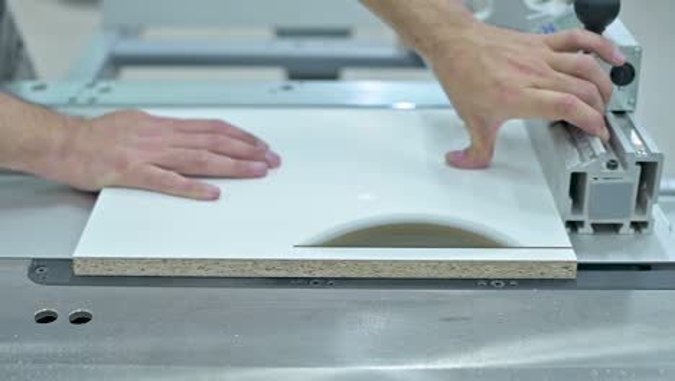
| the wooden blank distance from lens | 1.43 meters. |
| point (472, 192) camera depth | 1.46 meters. |
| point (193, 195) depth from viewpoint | 1.46 meters. |
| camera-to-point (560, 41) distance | 1.46 meters. |
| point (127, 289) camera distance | 1.37 meters. |
